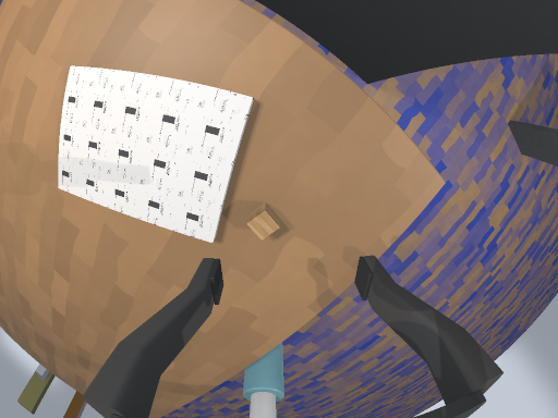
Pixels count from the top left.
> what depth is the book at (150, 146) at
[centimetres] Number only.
23.8
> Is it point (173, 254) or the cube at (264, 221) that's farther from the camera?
point (173, 254)
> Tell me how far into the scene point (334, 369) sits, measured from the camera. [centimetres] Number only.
175.7
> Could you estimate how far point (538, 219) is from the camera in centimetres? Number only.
127.4
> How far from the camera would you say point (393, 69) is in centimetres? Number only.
67.0
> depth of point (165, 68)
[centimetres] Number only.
21.9
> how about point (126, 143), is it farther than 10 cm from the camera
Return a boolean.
true
